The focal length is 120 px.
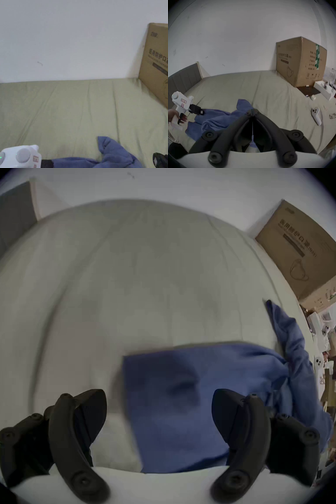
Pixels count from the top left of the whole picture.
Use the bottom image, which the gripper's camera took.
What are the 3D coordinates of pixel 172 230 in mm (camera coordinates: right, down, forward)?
(14, -208, 188)

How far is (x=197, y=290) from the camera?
0.137 metres

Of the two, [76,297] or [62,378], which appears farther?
[76,297]

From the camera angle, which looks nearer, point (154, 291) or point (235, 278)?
point (154, 291)

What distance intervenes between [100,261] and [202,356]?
0.518 feet

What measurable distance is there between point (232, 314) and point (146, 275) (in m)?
0.111

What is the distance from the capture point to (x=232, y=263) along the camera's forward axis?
0.194 metres

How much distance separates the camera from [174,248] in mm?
161

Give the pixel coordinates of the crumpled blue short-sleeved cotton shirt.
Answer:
[198,397]

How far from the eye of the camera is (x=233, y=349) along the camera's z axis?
0.122 m

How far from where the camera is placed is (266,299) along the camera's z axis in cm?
18.6

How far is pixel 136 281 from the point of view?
12.0cm

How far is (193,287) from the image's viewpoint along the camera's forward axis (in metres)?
0.137

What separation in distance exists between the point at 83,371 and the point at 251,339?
18.3cm

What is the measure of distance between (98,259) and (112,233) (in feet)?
0.266

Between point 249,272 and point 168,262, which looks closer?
point 168,262

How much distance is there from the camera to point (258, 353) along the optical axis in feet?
0.437

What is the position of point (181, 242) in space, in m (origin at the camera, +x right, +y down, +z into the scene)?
(0.025, -0.157, 0.173)
